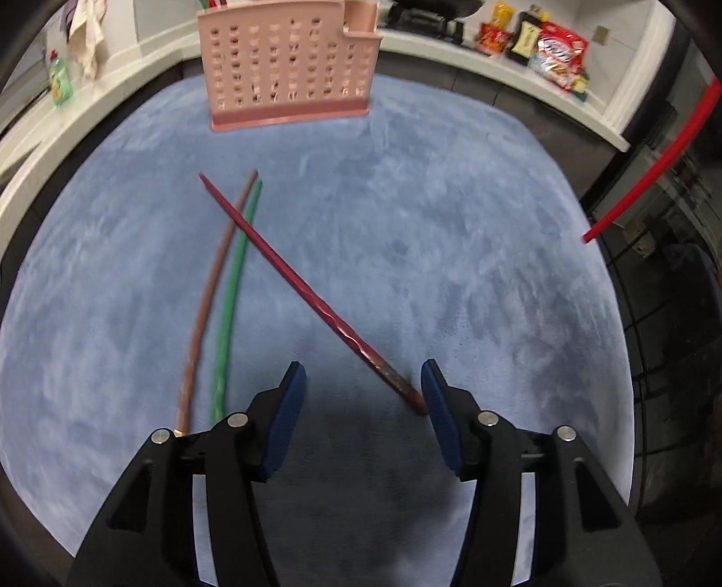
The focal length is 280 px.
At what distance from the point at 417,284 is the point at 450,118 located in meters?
0.284

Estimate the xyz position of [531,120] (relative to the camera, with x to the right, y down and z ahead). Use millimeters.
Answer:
(462, -471, 543)

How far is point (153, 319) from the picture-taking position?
139mm

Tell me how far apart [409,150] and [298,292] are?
0.189 m

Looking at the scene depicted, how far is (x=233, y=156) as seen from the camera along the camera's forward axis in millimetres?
217

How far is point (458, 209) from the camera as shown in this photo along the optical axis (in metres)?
0.219

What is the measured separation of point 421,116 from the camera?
29.8 cm

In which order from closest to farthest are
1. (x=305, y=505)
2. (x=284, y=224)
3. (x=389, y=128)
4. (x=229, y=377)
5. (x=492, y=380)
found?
(x=305, y=505)
(x=229, y=377)
(x=492, y=380)
(x=284, y=224)
(x=389, y=128)

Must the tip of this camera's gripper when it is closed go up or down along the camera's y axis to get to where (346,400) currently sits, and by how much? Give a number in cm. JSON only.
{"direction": "down", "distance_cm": 2.2}

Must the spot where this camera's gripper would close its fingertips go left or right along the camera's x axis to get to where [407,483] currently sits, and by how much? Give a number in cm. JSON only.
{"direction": "right", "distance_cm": 2.4}

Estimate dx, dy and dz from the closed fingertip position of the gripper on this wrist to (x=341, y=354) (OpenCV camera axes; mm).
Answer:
(-11, -1, 20)

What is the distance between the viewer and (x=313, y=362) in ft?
0.480

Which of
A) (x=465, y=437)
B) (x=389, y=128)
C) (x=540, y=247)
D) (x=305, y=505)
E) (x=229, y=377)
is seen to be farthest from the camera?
(x=389, y=128)

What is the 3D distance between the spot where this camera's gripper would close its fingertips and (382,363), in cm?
2.4

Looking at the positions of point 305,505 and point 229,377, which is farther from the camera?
point 229,377

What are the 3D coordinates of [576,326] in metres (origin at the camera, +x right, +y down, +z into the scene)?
(0.181, 0.028, 0.183)

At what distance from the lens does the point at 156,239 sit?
165 mm

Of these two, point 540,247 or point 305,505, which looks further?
point 540,247

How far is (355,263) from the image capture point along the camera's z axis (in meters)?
0.178

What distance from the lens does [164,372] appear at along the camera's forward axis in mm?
127

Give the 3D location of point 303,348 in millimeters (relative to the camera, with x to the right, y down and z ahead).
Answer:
(-32, 30, 149)

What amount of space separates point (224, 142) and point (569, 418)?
1.275 ft

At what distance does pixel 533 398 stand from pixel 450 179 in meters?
0.199

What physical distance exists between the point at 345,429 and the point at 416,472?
0.046m

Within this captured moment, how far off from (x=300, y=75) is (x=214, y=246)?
19.4 cm

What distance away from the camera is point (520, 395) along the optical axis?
0.151m

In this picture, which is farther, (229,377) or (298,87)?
(298,87)
